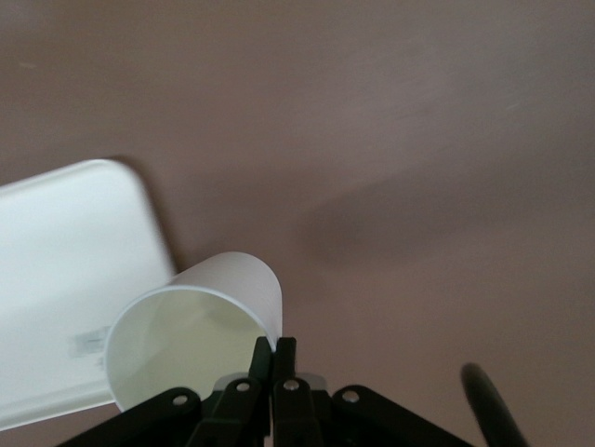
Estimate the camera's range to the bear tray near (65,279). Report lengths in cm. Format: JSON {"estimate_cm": 33.0}
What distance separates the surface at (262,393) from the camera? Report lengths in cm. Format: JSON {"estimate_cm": 11.8}
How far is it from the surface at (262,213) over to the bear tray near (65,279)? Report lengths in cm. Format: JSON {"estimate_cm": 19.5}
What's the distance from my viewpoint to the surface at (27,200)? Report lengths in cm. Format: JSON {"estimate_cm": 31.5}
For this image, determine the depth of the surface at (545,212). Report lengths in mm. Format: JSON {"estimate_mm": 305}
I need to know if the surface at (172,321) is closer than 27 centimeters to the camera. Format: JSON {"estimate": true}
